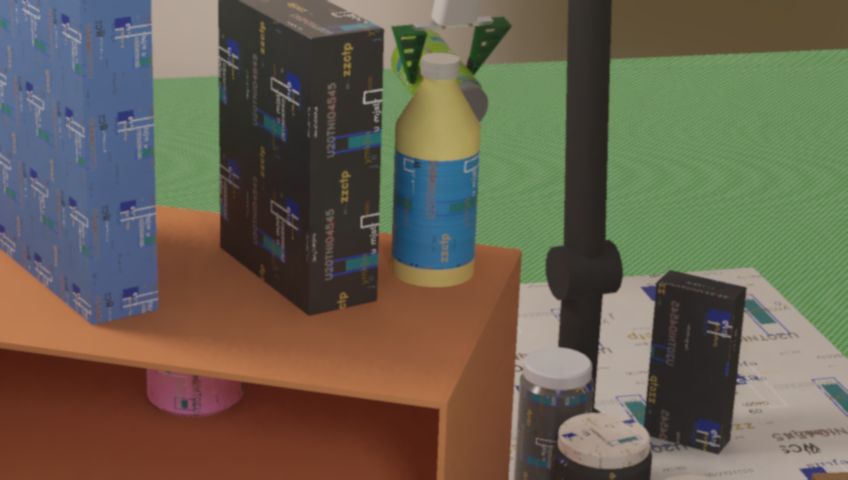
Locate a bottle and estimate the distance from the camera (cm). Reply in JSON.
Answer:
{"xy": [435, 180], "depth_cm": 147.7}

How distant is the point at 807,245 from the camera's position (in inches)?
189.64

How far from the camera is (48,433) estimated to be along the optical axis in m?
1.551

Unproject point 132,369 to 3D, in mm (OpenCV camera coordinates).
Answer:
(-259, 115, 1665)

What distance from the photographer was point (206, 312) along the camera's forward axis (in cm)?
145.3

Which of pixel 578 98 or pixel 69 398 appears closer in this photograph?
pixel 69 398

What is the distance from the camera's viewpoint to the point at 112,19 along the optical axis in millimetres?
1347

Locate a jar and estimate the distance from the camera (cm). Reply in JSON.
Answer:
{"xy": [548, 406], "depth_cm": 171.0}

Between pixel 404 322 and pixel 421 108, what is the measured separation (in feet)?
0.555

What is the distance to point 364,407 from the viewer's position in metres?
1.613

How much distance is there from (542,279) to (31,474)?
312.8 centimetres

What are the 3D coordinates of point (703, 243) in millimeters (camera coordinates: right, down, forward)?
(716, 9, 4806)

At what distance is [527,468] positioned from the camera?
1744mm

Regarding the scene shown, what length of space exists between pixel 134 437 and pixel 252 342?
20.1 cm

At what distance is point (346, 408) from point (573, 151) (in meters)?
0.330

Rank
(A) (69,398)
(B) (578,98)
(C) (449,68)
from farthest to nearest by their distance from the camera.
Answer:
(B) (578,98)
(A) (69,398)
(C) (449,68)

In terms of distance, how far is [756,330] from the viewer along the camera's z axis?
6.980 ft

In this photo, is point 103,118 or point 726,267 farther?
point 726,267

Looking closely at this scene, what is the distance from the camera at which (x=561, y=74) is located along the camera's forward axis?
611.6 centimetres
